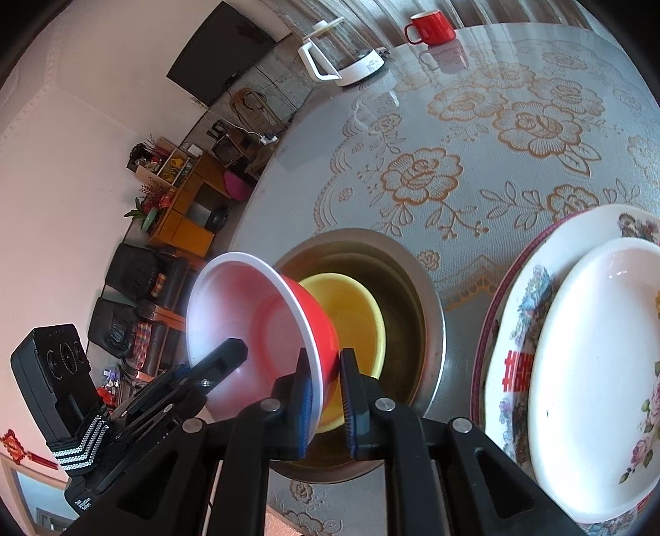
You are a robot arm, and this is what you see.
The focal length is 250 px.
Query: How far does the camera sit from the steel basin at (433, 330)? Use mm.
Result: 113 millimetres
Query: How far does the camera sit from the point at (477, 303)? Use mm.
Result: 150 millimetres
Query: How far does the camera sit from the yellow bowl at (355, 313)? Use mm.
Result: 158 millimetres
Query: How far does the camera sit from the point at (156, 163)? Use mm.
Result: 2266 millimetres
Query: How far does the camera sit from the point at (244, 166)? Use mm.
Result: 2242 millimetres
Query: How far does the camera sit from the point at (123, 224)? Use mm.
Result: 2113 millimetres
Query: Which lies at the greater depth: the point at (446, 278) or the point at (154, 470)?
Result: the point at (446, 278)
Query: depth from camera for the point at (301, 302)
Use mm.
Result: 107 millimetres
